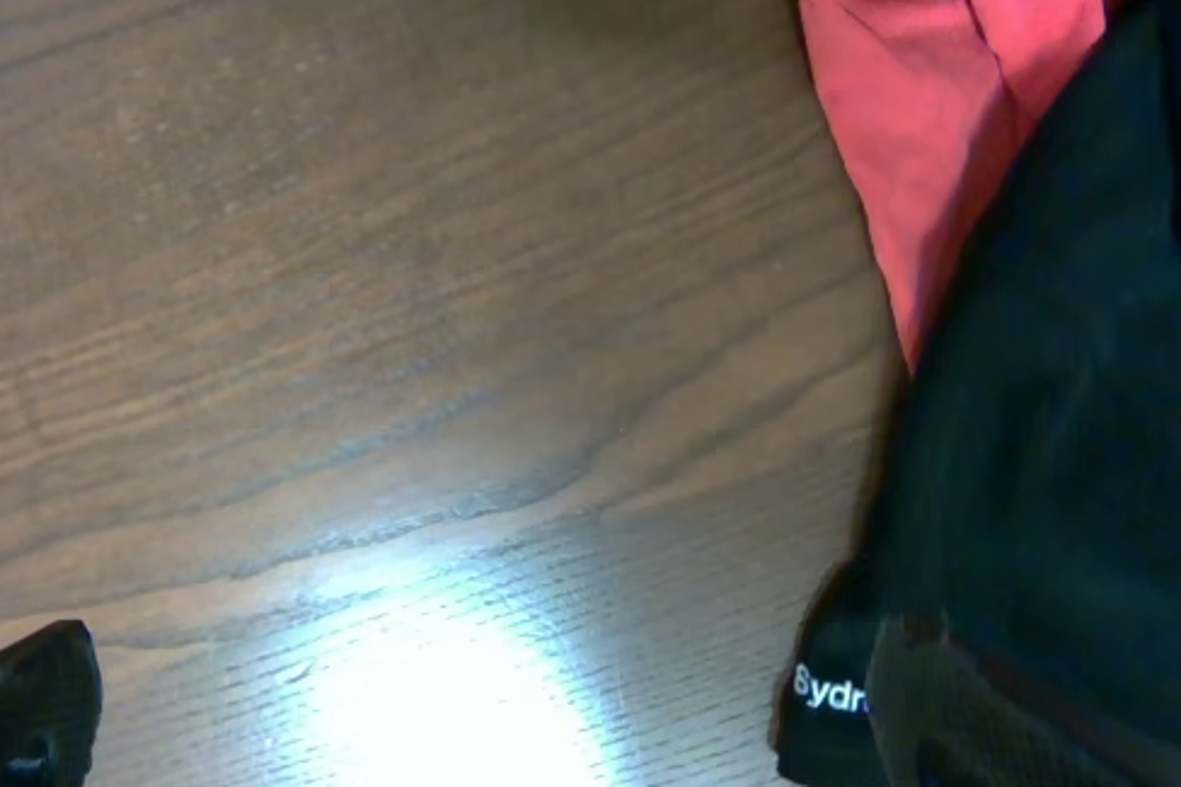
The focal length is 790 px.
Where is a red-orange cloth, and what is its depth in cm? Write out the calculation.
Location: (949, 44)
Endpoints: (804, 28), (1014, 154)
Size in pixels = √((1014 − 804)² + (154 − 28)²) = 245 px
Physical size ≈ 7.2 cm
Depth = focal length × physical size ÷ size in pixels = 790 × 7.2 ÷ 245 = 23.2 cm
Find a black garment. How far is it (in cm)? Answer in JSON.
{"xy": [1046, 507], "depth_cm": 23.2}
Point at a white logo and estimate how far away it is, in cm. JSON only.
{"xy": [840, 693], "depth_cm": 25.0}
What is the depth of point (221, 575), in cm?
26.3
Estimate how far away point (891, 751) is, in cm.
8.9
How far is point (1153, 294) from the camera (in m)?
0.220
